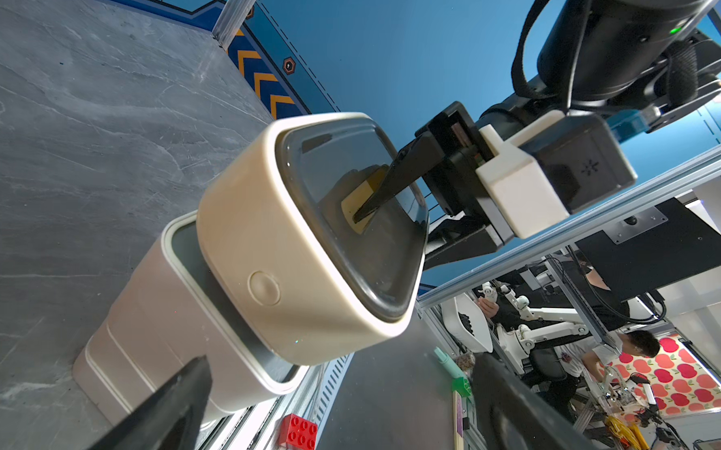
Checking the spot at pixel [623, 134] against the spot at pixel [89, 75], the one with less depth is the spot at pixel [623, 134].
The spot at pixel [26, 412] has a depth from the camera of 224mm.
The Euclidean distance from the spot at pixel [463, 365] to the spot at pixel [89, 75] measures 1065mm.
Checking the spot at pixel [75, 144] against the spot at pixel [463, 365], the one with less depth is the spot at pixel [75, 144].
The scene depth at the spot at pixel [99, 417] is 256mm.
Seen from the camera, the spot at pixel [490, 271] lies at a depth of 797mm.
Measured point to point, the spot at pixel [99, 417] and the spot at pixel [490, 271] are 821mm apart.
